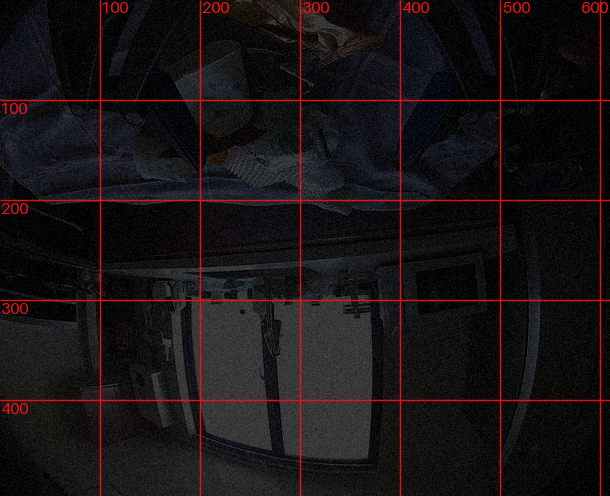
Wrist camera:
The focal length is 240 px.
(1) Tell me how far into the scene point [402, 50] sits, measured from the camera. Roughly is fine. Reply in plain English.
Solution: It's roughly 15 cm from the lens.
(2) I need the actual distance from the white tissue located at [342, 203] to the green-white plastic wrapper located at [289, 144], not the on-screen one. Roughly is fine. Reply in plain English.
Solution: Straight line: 20 cm.
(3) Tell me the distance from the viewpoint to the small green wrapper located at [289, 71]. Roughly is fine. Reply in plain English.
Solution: Roughly 16 cm from the viewpoint.
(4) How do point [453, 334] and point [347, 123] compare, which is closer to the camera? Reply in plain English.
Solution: I'd say point [347, 123].
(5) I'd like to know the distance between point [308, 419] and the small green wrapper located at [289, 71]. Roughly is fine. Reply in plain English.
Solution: approx 173 cm
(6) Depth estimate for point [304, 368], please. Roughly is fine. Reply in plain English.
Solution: It's about 130 cm away.
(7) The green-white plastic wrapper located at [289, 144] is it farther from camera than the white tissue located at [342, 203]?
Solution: no
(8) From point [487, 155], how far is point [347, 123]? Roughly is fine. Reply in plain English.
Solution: Close to 26 cm.
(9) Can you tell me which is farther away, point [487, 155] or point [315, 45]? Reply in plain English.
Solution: Point [487, 155] is deeper.
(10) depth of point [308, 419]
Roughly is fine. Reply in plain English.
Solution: Approximately 120 cm.
